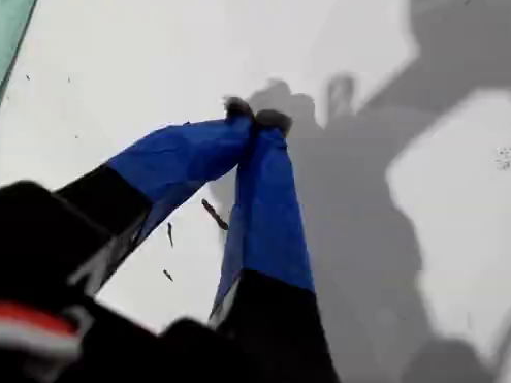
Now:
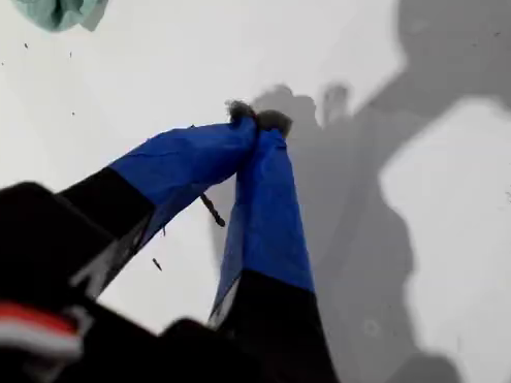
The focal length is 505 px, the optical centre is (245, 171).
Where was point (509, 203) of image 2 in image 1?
[500, 171]
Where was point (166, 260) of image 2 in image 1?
[176, 269]
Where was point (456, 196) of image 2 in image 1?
[449, 169]
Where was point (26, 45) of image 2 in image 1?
[28, 77]
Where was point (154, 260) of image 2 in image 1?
[165, 271]
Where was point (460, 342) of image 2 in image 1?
[472, 320]
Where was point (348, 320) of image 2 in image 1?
[357, 310]
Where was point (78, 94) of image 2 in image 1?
[80, 117]
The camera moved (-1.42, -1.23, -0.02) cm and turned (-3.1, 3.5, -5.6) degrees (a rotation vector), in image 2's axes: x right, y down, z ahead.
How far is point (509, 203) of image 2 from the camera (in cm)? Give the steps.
Match in image 1: (500, 171)
Lens distortion: small
Corrected for the turn = (500, 171) rotated by (3.1, -3.5, 5.6) degrees = (463, 167)
Parallax in x = 463 - 509 = -46 px
Pixels from centre = 463 - 245 = 218 px
Depth = (focal length · move right - pixels from centre · move ahead) / parallax = (505 · (-1.42) - 218 · (-0.02)) / (-46) = (-717.1 - (-4.36)) / (-46) = -712.74 / (-46) = 15.5 cm
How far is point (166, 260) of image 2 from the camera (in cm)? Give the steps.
Match in image 1: (176, 269)
Lens distortion: small
Corrected for the turn = (176, 269) rotated by (3.1, -3.5, 5.6) degrees = (137, 233)
Parallax in x = 137 - 166 = -29 px
Pixels from centre = 137 - 245 = -108 px
Depth = (focal length · move right - pixels from centre · move ahead) / parallax = (505 · (-1.42) - (-108) · (-0.02)) / (-29) = (-717.1 - 2.16) / (-29) = -719.26 / (-29) = 24.8 cm
